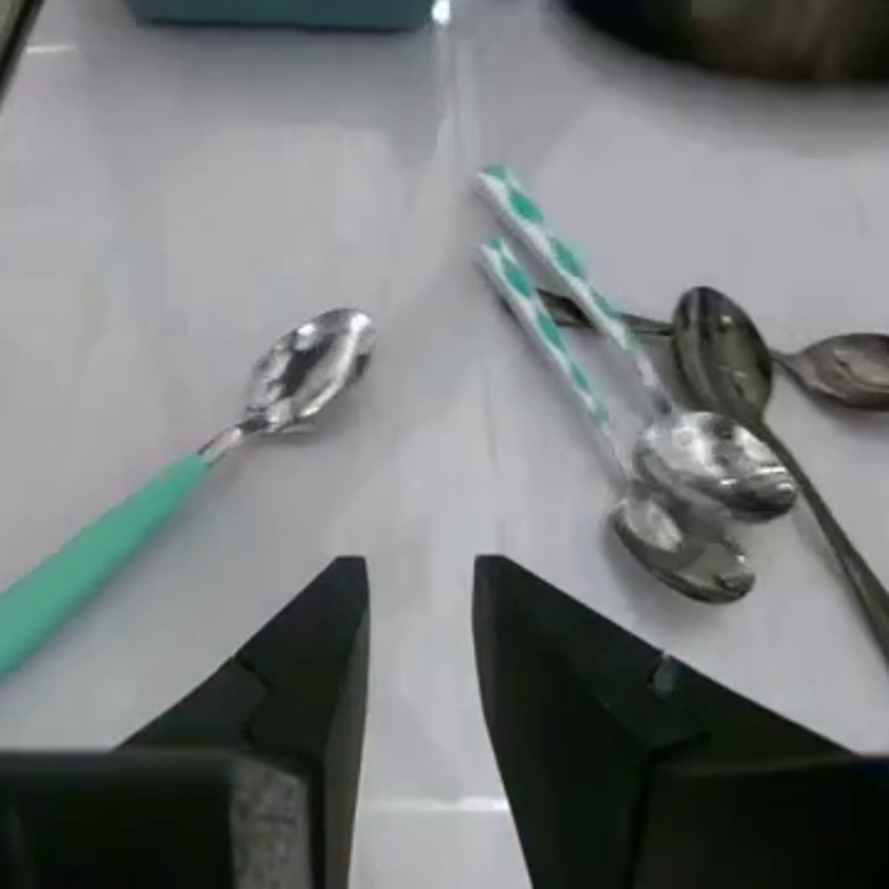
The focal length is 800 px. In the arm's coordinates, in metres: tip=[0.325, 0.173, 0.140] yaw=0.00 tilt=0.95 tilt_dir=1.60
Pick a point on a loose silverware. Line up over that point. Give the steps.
Loose silverware: pixel (687, 425)
Going straight down, the gripper lands at: (398, 786)
Error right in the image ≈ 0.106 m
Error up in the image ≈ 0.116 m
Image right, in the arm's axes = (cos(yaw), sin(yaw)) = (cos(0.00), sin(0.00)) = (1.000, 0.000)
Image up, in the arm's axes = (-sin(yaw), cos(yaw)) = (0.000, 1.000)
Move = error right · image right + error up · image up = 0.106 · (1.000, 0.000) + 0.116 · (0.000, 1.000) = (0.106, 0.116) m
Target = tip + move = (0.325, 0.173) + (0.106, 0.116) = (0.431, 0.289) m
Distance to move = √(0.106² + 0.116²) = 0.157 m
Lined up before the move (within 0.02 m)? 0.157 ≥ 0.02, so no
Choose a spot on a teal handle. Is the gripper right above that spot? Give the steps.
Teal handle: pixel (132, 537)
Going straight down, the gripper lands at: (398, 786)
Error right in the image ≈ -0.083 m
Error up in the image ≈ 0.073 m
Image right, in the arm's axes = (cos(yaw), sin(yaw)) = (cos(0.00), sin(0.00)) = (1.000, 0.000)
Image up, in the arm's axes = (-sin(yaw), cos(yaw)) = (0.000, 1.000)
Move = error right · image right + error up · image up = -0.083 · (1.000, 0.000) + 0.073 · (0.000, 1.000) = (-0.083, 0.073) m
Target = tip + move = (0.325, 0.173) + (-0.083, 0.073) = (0.242, 0.246) m
Distance to move = √((-0.083)² + 0.073²) = 0.111 m
Lined up (within 0.02 m)? 0.111 ≥ 0.02, so no
